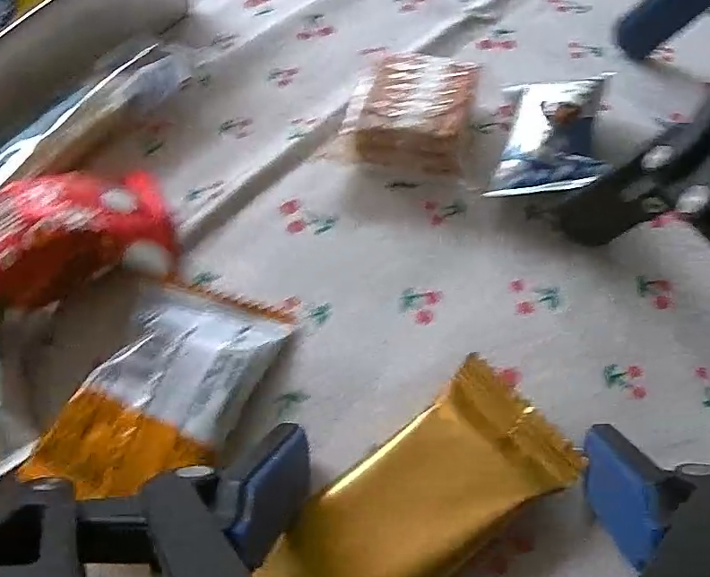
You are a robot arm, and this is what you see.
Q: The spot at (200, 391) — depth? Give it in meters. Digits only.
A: 0.168
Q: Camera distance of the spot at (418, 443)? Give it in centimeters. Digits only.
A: 14.7
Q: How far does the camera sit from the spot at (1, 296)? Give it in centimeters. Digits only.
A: 17.1
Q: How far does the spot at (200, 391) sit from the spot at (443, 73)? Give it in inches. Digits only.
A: 5.0
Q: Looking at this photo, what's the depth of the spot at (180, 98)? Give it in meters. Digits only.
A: 0.246
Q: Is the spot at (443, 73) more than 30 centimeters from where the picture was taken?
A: no
